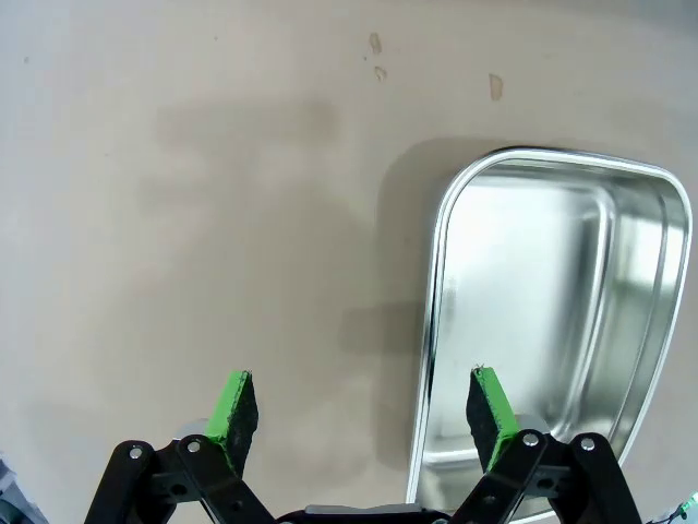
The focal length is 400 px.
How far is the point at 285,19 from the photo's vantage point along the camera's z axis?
148mm

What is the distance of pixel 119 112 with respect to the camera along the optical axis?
154mm

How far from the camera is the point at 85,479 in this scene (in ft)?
0.705

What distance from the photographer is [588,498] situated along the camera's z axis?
71 mm

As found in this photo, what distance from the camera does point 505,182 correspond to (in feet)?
0.563

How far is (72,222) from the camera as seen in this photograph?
16.6cm

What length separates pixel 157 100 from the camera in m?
0.154

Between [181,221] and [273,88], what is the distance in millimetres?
72

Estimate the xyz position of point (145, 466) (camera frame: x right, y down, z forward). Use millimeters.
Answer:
(-51, 50, 82)

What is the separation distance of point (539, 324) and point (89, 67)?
0.869 feet

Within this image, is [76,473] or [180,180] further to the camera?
[76,473]

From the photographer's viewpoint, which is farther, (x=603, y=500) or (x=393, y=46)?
(x=393, y=46)

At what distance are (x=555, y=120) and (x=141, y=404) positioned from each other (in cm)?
26.7

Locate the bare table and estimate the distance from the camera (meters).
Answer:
(195, 217), 0.170 meters

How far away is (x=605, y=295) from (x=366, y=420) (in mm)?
149

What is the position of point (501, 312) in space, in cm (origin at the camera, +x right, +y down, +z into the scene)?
(7.7, 2.3, 18.9)

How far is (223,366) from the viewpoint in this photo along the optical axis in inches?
7.50
